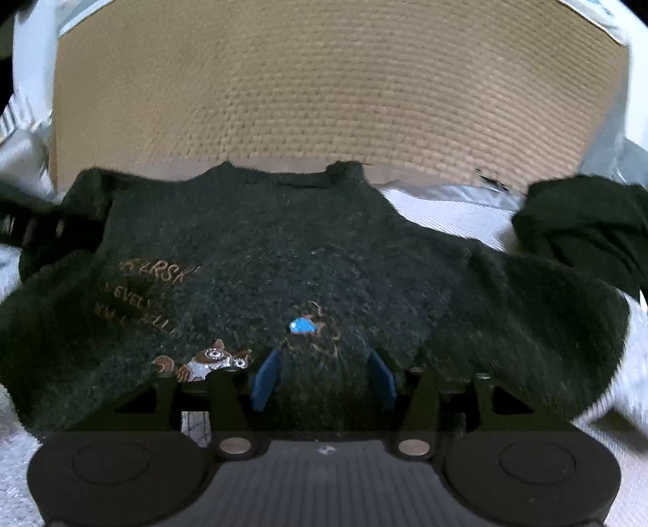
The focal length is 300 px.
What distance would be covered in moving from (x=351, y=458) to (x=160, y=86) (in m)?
0.548

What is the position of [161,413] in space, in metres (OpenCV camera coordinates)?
(-0.041, 0.032, 0.063)

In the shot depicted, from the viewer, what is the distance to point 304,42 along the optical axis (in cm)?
31.0

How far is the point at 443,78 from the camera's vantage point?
0.301 metres

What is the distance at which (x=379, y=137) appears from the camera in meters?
0.357

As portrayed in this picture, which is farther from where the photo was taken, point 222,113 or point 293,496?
point 222,113

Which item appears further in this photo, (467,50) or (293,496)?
(467,50)

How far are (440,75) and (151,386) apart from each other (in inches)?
16.87

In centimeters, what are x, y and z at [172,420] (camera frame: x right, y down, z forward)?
(-3.8, 3.4, 6.3)

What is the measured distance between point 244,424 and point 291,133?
15.62 inches

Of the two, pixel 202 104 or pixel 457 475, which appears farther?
pixel 202 104

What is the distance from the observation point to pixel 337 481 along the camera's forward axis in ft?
0.150

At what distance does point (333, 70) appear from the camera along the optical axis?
1.071 feet

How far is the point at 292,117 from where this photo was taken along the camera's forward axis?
1.201 feet

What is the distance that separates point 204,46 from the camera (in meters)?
0.322

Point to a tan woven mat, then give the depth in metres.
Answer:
(324, 89), 0.340 metres

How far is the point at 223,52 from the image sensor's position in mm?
327

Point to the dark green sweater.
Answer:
[284, 251]

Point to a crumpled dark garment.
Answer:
[587, 227]

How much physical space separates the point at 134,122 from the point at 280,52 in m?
0.284
